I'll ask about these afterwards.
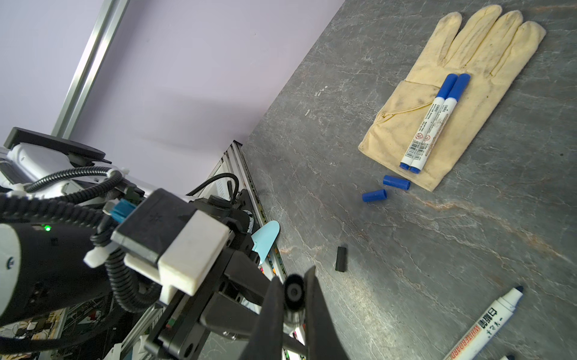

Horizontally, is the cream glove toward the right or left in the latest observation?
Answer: Right.
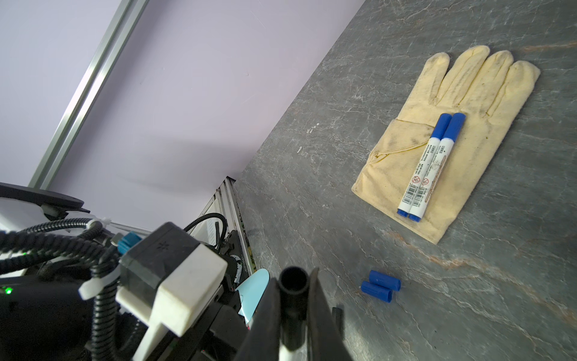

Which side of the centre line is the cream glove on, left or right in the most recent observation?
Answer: Right.
